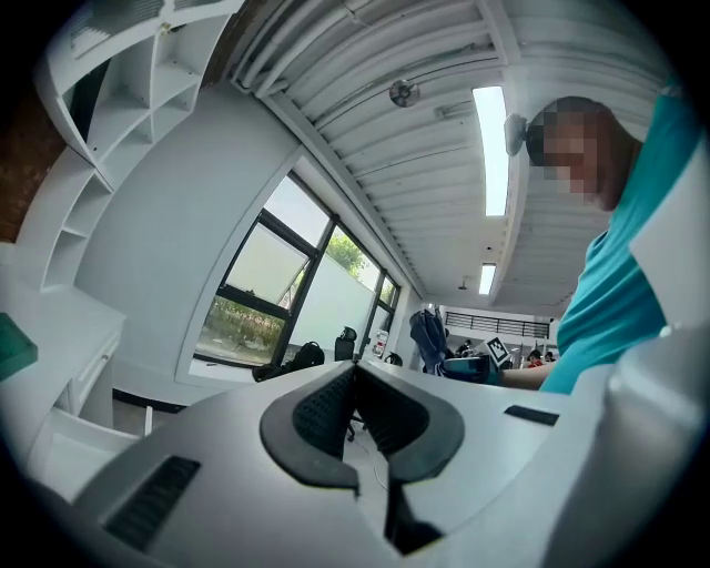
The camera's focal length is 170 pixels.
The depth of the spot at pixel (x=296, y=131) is 1.3 m.
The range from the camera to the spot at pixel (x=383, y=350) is 2.5 m.
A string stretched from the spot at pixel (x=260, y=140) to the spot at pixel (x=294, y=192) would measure 0.7 m.
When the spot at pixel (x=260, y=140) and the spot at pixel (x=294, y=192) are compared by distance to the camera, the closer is the spot at pixel (x=260, y=140).
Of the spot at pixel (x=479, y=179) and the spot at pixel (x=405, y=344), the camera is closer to the spot at pixel (x=479, y=179).
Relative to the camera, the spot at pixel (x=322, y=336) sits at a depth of 2.3 m.
